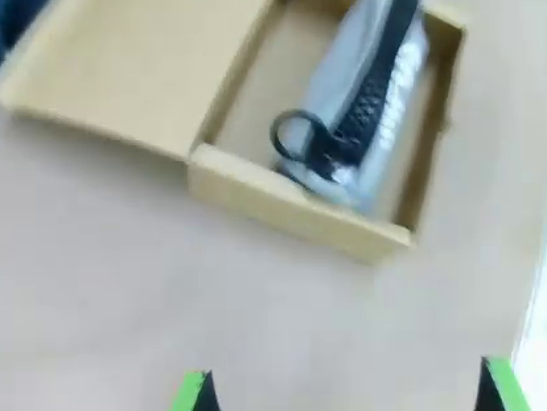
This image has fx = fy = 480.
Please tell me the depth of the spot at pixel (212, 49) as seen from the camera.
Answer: That's 373 millimetres.
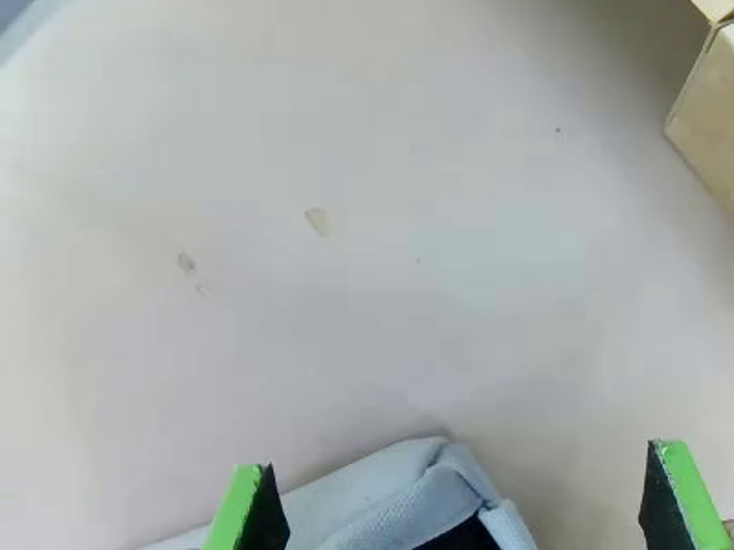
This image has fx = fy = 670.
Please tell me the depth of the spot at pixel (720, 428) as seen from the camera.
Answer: That's 215 millimetres.
